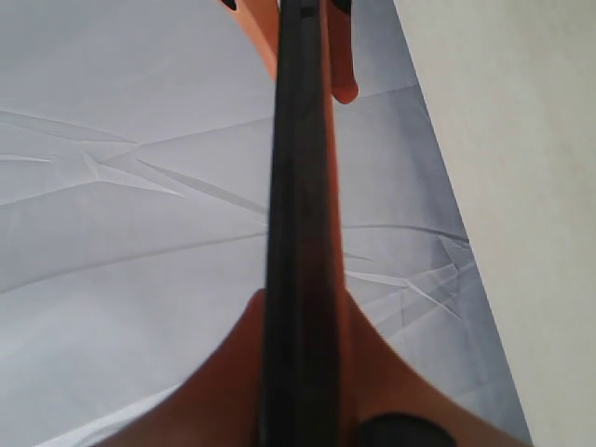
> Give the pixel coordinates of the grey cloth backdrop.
(x=139, y=186)
